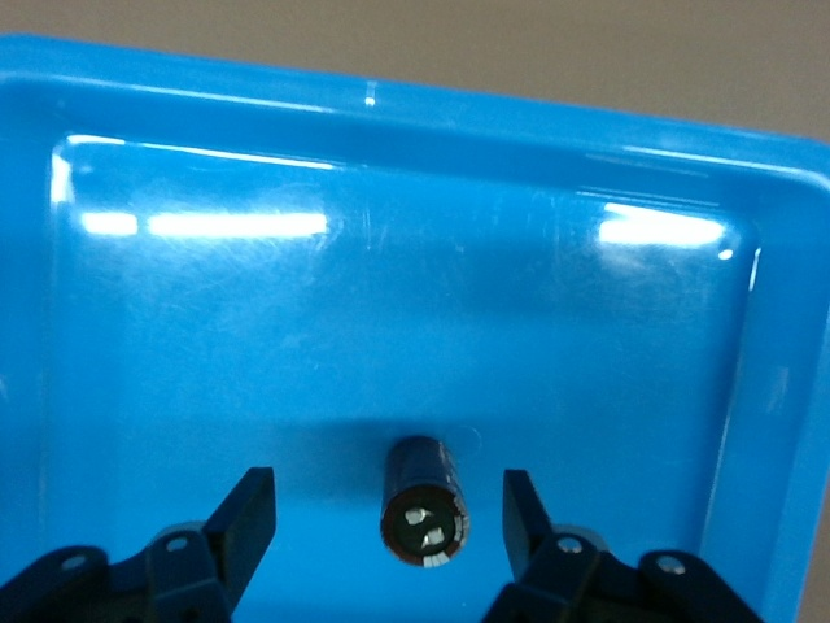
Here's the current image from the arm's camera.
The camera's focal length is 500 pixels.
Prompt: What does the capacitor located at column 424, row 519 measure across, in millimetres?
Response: about 27 mm

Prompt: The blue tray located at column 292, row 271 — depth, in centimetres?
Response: about 19.9 cm

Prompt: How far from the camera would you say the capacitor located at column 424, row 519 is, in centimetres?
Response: about 16.1 cm

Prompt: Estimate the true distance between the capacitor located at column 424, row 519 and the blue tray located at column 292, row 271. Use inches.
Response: about 4.1 in

